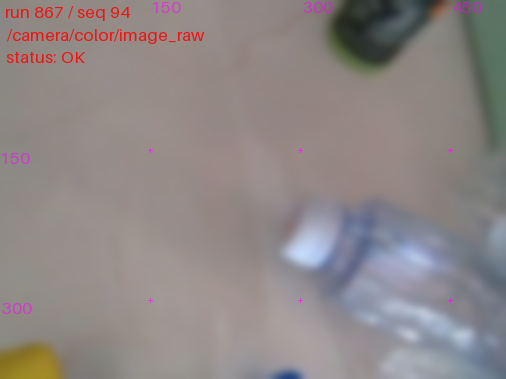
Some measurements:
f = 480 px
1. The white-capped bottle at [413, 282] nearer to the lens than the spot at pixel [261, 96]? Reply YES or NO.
YES
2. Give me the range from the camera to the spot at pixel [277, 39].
Around 28.7 cm.
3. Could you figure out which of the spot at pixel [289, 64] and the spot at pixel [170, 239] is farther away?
The spot at pixel [289, 64] is deeper.
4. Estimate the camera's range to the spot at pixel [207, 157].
The spot at pixel [207, 157] sits about 24.7 cm away.
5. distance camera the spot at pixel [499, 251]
It's 25.1 cm away.
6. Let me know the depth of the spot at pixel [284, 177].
25.7 cm from the camera.
